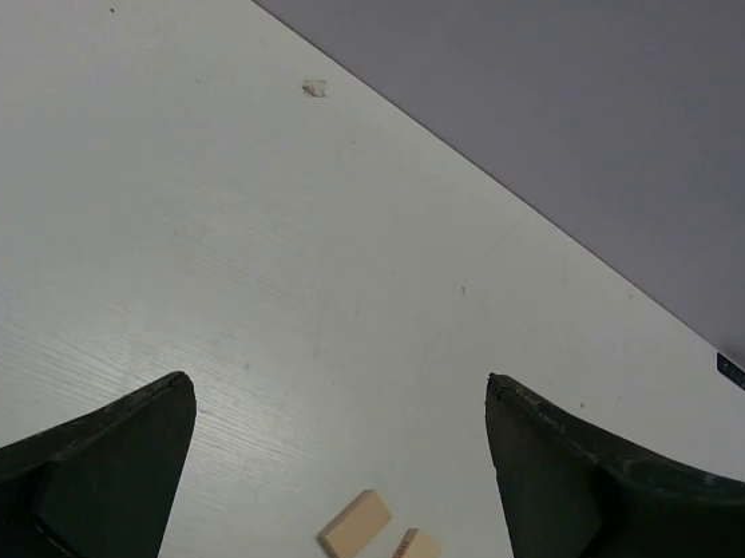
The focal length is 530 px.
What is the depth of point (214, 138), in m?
0.479
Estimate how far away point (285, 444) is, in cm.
43.6
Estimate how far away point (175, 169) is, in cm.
45.3
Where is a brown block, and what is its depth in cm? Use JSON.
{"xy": [364, 515], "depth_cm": 43.8}
